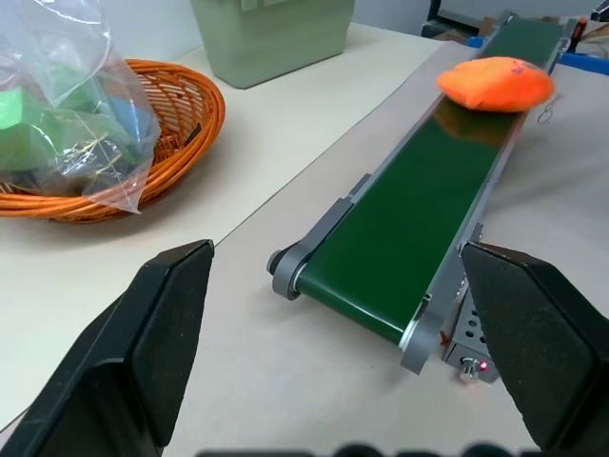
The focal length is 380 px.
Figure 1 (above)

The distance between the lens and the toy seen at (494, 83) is 14.7 inches.
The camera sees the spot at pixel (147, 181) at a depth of 13.1 inches.
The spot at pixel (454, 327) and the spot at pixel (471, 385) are 1.7 inches apart.
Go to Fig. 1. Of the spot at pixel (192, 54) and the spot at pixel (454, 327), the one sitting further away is the spot at pixel (192, 54).
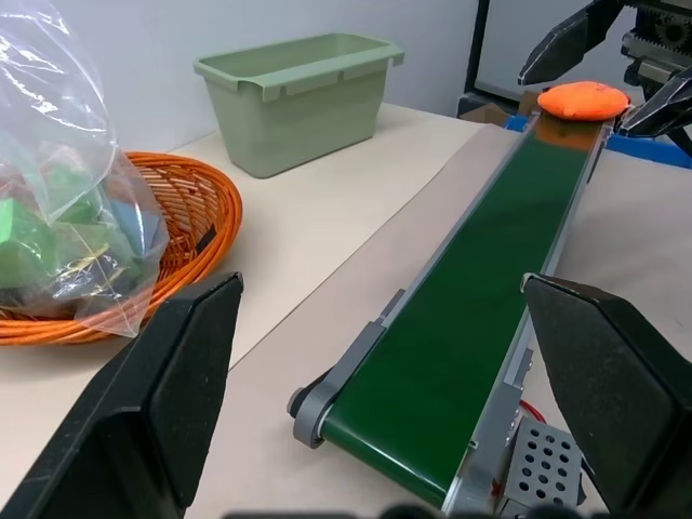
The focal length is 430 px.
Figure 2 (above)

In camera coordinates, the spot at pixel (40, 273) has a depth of 12.0 inches.
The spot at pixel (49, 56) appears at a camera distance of 12.0 inches.
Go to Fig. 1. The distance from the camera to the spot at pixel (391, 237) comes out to 10.9 inches.
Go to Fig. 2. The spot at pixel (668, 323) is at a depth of 15.1 inches.
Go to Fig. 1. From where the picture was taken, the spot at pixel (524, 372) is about 3.0 inches away.
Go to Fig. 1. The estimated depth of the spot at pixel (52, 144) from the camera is 12.0 inches.
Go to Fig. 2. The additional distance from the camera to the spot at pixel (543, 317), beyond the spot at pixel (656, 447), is 1.3 inches.
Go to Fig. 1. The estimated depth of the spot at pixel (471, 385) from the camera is 10.5 inches.
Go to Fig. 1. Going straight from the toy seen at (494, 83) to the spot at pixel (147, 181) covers 13.7 inches.
